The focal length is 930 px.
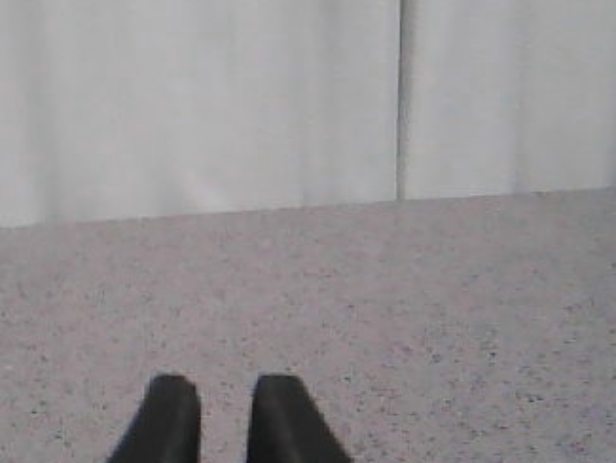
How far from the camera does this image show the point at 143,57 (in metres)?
0.615

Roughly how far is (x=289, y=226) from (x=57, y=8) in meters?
0.211

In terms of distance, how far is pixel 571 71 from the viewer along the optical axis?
2.367 ft

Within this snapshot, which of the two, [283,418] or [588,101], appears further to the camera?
[588,101]

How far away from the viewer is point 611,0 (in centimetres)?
70.5

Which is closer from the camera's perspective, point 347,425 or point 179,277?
point 347,425

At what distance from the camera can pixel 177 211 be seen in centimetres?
65.3

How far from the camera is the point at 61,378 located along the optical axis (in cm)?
44.4

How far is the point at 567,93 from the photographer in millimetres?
727

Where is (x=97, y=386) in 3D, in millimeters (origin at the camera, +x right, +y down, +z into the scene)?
(-100, 73, 441)

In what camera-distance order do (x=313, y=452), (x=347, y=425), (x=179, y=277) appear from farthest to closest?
(x=179, y=277) → (x=347, y=425) → (x=313, y=452)

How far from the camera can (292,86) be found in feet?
2.102

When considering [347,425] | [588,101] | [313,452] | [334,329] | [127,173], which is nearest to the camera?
[313,452]

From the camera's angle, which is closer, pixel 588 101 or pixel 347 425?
pixel 347 425

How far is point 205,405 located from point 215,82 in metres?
0.266

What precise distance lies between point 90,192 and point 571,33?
1.229ft

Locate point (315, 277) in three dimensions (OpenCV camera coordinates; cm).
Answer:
(0.4, 2.8, 56.2)

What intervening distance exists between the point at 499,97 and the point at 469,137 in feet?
0.117

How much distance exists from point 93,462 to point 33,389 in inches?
2.52

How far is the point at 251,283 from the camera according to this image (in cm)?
54.9

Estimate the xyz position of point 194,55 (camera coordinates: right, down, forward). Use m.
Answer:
(-0.076, -0.118, 0.617)

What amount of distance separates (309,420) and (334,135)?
1.886 feet

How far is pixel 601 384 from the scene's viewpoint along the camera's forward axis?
46.9 centimetres
